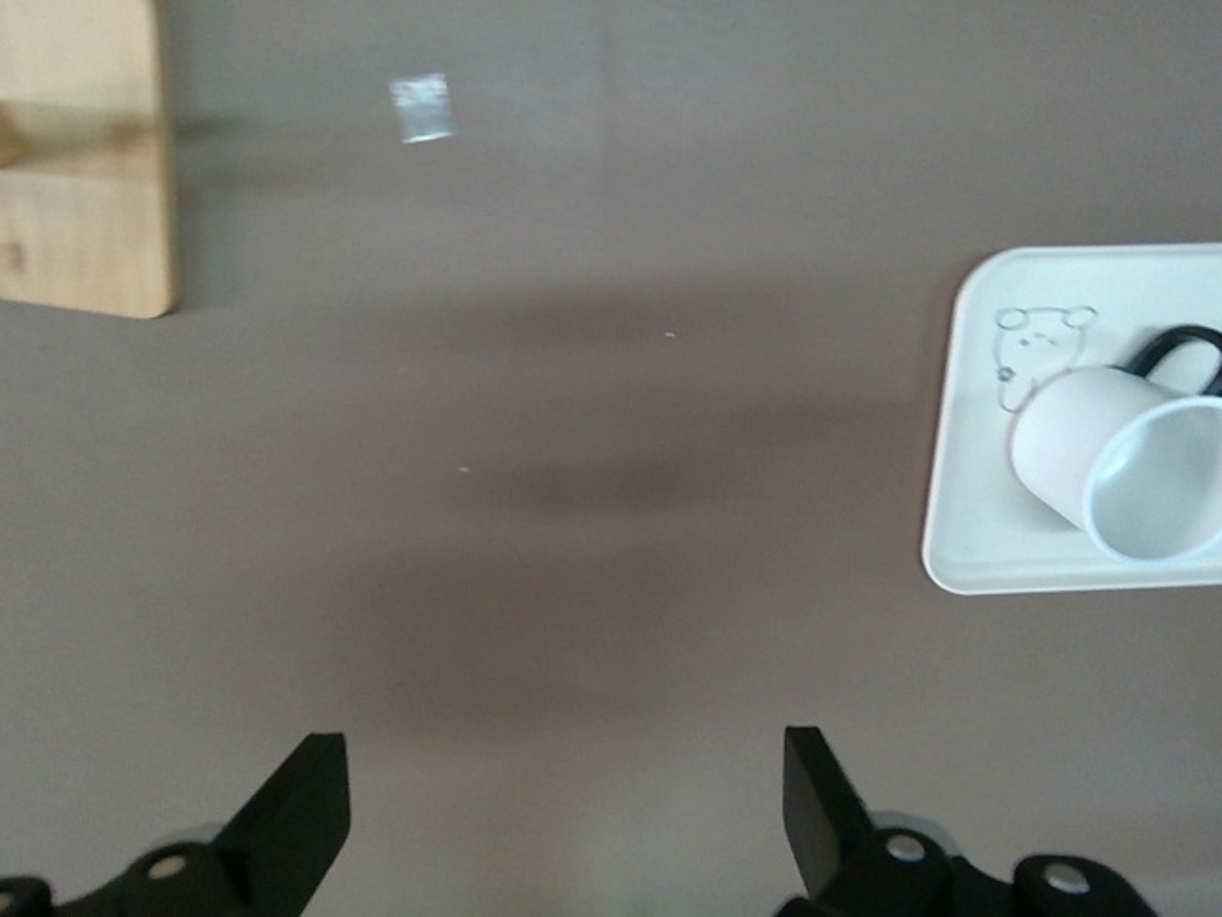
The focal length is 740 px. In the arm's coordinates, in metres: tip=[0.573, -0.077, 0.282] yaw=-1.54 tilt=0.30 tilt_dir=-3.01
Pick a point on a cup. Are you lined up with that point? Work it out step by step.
Cup: at (1127, 486)
Going straight down, the gripper lands at: (582, 390)
Gap right in the picture: about 0.334 m
Gap up in the picture: about -0.068 m
Picture right, in the arm's axes = (cos(yaw), sin(yaw)) = (cos(-1.54), sin(-1.54)) = (0.031, -1.000)
Picture up, in the arm's axes = (-sin(yaw), cos(yaw)) = (1.000, 0.031)
Move = gap right * picture right + gap up * picture up = 0.334 * (0.031, -1.000) + (-0.068) * (1.000, 0.031) = (-0.058, -0.336) m
New position = tip + move = (0.573, -0.077) + (-0.058, -0.336) = (0.515, -0.413) m
Length of the move = sqrt((-0.058)^2 + (-0.336)^2) = 0.341 m
Lined up (within 0.02 m)? 0.341 >= 0.02, so no
